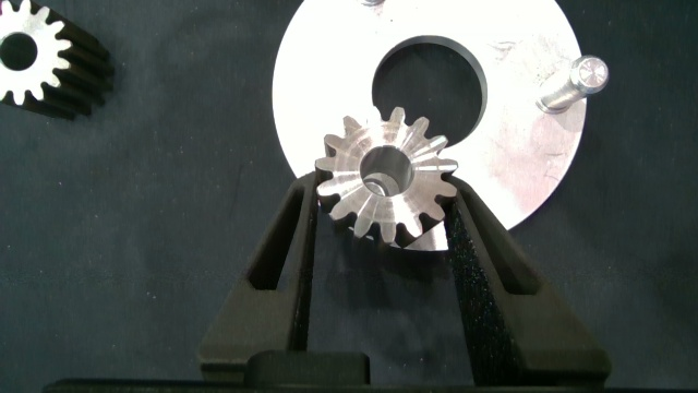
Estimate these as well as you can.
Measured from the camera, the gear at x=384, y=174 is 4.9 inches away.
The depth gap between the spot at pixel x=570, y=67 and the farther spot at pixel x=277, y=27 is 1.1 inches.
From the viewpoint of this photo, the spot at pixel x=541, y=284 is 3.1 inches away.
